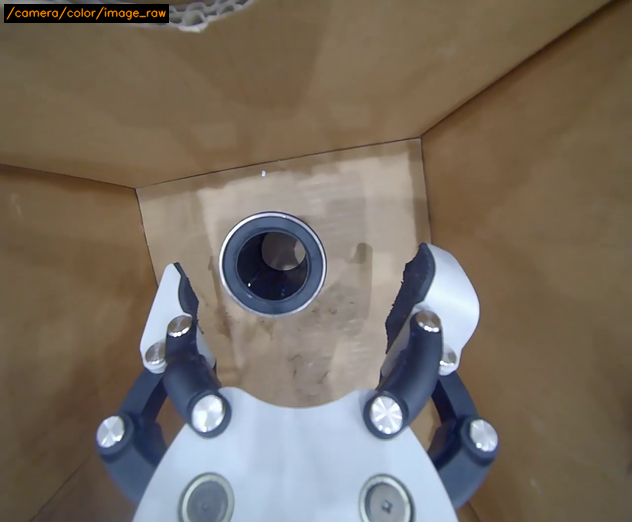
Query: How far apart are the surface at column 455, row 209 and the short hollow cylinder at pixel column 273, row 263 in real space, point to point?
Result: 12.9 centimeters
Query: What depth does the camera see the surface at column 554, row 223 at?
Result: 8.2 centimeters
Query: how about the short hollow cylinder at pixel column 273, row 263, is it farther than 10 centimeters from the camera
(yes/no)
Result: yes
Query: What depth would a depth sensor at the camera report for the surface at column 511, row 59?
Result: 7.6 centimeters
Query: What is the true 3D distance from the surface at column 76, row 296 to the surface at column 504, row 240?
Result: 21.8 centimeters
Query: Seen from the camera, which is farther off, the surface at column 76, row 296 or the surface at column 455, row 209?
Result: the surface at column 455, row 209
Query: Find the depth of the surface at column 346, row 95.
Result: 9.1 centimeters
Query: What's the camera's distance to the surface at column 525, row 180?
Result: 9.2 centimeters
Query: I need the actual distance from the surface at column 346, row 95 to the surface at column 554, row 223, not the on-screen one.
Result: 9.5 centimeters
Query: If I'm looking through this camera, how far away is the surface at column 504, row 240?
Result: 10.9 centimeters
